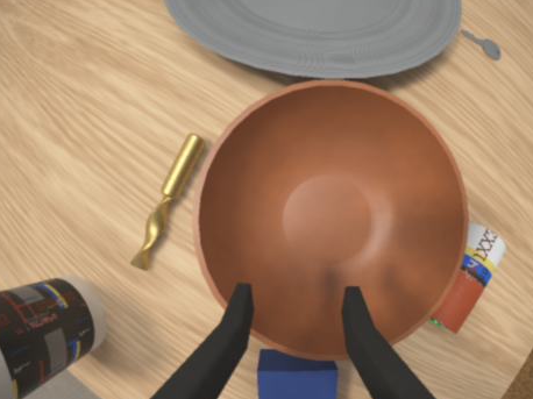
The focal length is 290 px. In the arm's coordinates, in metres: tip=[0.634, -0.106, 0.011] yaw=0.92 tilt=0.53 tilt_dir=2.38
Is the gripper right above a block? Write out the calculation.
Block: at (296, 398)
Going straight down, the gripper lands at: (290, 265)
Error right in the picture: about 0.003 m
Error up in the picture: about -0.072 m
Picture right, in the arm's axes = (cos(yaw), sin(yaw)) = (cos(0.92), sin(0.92)) = (0.606, 0.796)
Picture up, in the arm's axes = (-sin(yaw), cos(yaw)) = (-0.796, 0.606)
Move = error right * picture right + error up * picture up = 0.003 * (0.606, 0.796) + (-0.072) * (-0.796, 0.606) = (0.059, -0.041) m
Goal = tip + move = (0.634, -0.106) + (0.059, -0.041) = (0.693, -0.147) m
Length of the move = sqrt(0.059^2 + (-0.041)^2) = 0.072 m
Lined up (within 0.02 m)? 0.072 >= 0.02, so no
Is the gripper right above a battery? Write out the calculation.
Battery: at (470, 277)
Going straight down, the gripper lands at: (290, 265)
Error right in the picture: about 0.099 m
Error up in the picture: about -0.005 m
Picture right, in the arm's axes = (cos(yaw), sin(yaw)) = (cos(0.92), sin(0.92)) = (0.606, 0.796)
Picture up, in the arm's axes = (-sin(yaw), cos(yaw)) = (-0.796, 0.606)
Move = error right * picture right + error up * picture up = 0.099 * (0.606, 0.796) + (-0.005) * (-0.796, 0.606) = (0.064, 0.076) m
Goal = tip + move = (0.634, -0.106) + (0.064, 0.076) = (0.698, -0.030) m
Length of the move = sqrt(0.064^2 + 0.076^2) = 0.099 m
Lined up (within 0.02 m)? 0.099 >= 0.02, so no
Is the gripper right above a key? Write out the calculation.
Key: at (485, 45)
Going straight down, the gripper lands at: (290, 265)
Error right in the picture: about 0.156 m
Error up in the picture: about 0.174 m
Picture right, in the arm's axes = (cos(yaw), sin(yaw)) = (cos(0.92), sin(0.92)) = (0.606, 0.796)
Picture up, in the arm's axes = (-sin(yaw), cos(yaw)) = (-0.796, 0.606)
Move = error right * picture right + error up * picture up = 0.156 * (0.606, 0.796) + 0.174 * (-0.796, 0.606) = (-0.044, 0.230) m
Goal = tip + move = (0.634, -0.106) + (-0.044, 0.230) = (0.590, 0.124) m
Length of the move = sqrt((-0.044)^2 + 0.230^2) = 0.234 m
Lined up (within 0.02 m)? 0.234 >= 0.02, so no
